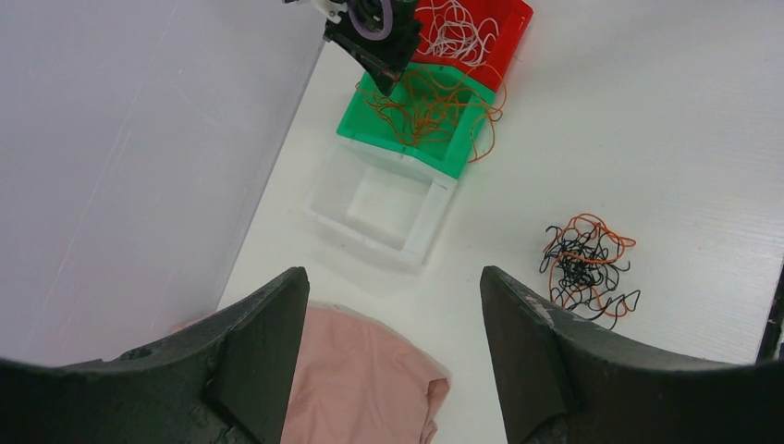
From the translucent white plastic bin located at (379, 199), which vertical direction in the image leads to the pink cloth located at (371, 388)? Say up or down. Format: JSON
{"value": "down"}
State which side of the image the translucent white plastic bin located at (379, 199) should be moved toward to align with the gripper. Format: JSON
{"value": "right"}
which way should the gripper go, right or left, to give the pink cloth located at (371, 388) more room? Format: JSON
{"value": "right"}
